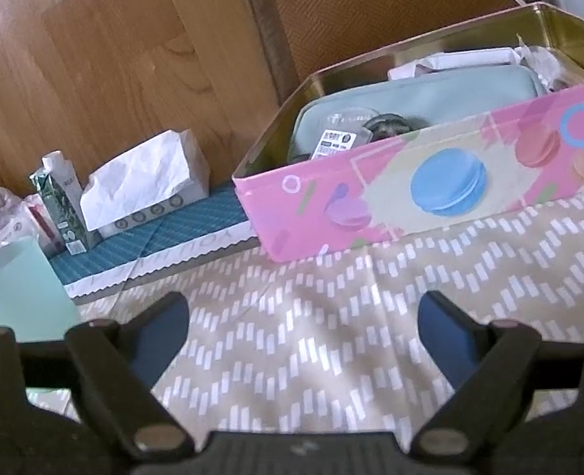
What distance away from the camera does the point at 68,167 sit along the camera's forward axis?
0.557 m

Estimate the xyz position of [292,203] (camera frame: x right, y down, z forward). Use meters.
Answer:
(0.000, -0.023, 0.317)

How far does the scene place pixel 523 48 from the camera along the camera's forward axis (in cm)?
34.4

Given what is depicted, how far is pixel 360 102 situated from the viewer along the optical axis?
1.285 ft

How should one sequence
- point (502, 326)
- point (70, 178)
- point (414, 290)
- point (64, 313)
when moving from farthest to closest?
point (70, 178), point (64, 313), point (414, 290), point (502, 326)

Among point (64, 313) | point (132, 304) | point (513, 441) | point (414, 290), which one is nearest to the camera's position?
point (513, 441)

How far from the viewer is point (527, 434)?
0.056 metres

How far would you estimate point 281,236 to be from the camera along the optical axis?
334mm

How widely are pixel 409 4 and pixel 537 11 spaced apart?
15.8 centimetres

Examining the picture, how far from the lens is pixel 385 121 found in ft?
1.139

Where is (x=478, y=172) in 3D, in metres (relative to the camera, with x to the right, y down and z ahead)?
(0.112, -0.037, 0.271)

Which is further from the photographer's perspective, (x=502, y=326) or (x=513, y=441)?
(x=502, y=326)

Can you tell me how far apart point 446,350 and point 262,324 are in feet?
0.621

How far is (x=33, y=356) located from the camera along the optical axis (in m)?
0.081

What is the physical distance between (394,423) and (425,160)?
0.155 meters

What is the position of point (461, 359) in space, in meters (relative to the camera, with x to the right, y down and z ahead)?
(0.037, 0.028, 0.099)

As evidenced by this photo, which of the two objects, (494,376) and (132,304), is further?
(132,304)

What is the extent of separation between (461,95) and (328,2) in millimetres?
275

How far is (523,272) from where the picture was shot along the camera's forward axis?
0.761 ft

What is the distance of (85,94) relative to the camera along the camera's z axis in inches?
23.32

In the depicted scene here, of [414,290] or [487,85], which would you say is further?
[487,85]

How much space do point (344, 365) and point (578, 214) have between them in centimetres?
16.0

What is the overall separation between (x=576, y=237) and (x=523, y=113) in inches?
3.03
